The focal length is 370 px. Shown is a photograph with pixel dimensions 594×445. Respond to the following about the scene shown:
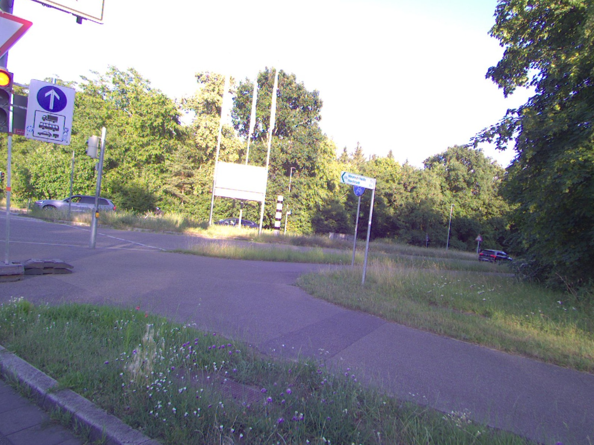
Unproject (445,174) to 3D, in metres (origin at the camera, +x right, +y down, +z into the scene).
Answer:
(29.22, -8.97, 71.45)

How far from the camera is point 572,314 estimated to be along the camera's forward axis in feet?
25.0

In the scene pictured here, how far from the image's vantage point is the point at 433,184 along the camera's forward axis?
64709 millimetres

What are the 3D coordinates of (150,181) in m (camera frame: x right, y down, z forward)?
(-16.85, -4.47, 42.72)

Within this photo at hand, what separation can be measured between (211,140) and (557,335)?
42545 mm

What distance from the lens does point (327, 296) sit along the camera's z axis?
726 cm

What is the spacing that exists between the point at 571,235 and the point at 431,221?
55.8 metres

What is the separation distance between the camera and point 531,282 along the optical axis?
13.0 m

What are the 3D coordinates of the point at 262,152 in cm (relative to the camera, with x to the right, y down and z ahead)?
(-430, -834, 4621)

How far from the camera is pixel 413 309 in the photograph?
678 cm

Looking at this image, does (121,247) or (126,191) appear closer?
(121,247)

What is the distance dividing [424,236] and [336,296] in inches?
2376

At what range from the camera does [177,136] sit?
5122 cm

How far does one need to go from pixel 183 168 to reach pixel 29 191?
1708 centimetres

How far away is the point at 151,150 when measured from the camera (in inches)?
1878

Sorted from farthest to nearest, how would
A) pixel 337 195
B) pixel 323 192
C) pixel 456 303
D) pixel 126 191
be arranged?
pixel 337 195
pixel 323 192
pixel 126 191
pixel 456 303

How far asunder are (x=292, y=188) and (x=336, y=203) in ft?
28.9

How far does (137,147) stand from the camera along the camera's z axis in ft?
158

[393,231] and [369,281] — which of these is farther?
[393,231]

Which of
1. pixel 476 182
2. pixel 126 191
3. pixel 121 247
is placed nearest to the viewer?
pixel 121 247

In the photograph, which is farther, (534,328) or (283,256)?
(283,256)

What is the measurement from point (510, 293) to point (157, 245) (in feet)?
40.6

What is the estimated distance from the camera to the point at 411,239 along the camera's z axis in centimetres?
6183
